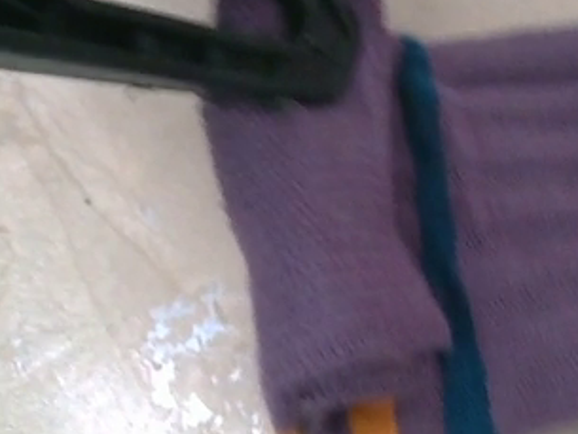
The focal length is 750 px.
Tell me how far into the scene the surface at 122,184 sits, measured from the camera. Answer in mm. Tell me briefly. The z-distance from the camera to the surface at 122,184 is 190 mm.
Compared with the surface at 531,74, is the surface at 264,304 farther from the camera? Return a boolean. false
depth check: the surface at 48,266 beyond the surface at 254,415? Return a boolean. true
